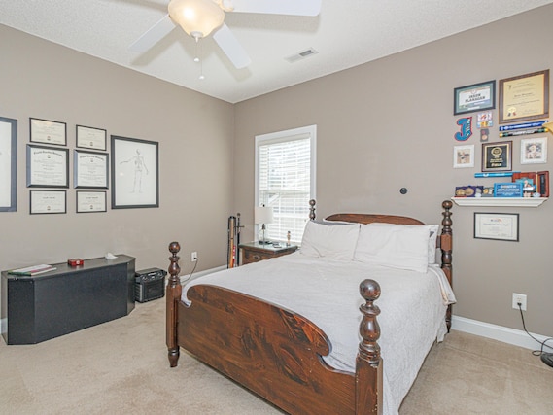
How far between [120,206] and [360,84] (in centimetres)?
316

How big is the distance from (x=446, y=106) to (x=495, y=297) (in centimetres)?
181

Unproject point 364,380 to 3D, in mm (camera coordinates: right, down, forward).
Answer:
(350, 690, 1212)

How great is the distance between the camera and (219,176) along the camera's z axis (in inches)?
184

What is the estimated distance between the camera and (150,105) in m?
3.78

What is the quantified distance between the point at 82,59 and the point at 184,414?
350 centimetres

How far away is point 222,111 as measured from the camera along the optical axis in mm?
4690

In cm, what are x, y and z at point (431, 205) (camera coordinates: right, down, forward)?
(153, -2, 305)

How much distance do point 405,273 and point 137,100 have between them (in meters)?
3.53

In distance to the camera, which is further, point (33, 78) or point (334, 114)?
point (334, 114)

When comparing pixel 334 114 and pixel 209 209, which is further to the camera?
pixel 209 209

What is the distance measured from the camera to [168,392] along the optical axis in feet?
6.25

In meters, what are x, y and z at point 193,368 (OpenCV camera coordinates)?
(-0.61, 1.18, 2.17)

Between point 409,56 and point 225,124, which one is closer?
point 409,56

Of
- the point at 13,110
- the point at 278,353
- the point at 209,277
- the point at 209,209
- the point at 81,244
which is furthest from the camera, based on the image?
the point at 209,209

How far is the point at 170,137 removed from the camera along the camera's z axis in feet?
13.2

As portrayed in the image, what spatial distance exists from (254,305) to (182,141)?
10.3 ft

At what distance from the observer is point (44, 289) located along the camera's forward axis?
2513mm

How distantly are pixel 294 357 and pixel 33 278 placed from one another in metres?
2.37

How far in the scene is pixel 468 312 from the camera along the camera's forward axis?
9.45 feet

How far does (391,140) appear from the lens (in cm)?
328

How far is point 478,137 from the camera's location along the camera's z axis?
9.19 ft

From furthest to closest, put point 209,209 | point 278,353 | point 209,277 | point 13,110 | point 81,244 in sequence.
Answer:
point 209,209 > point 81,244 > point 13,110 > point 209,277 > point 278,353
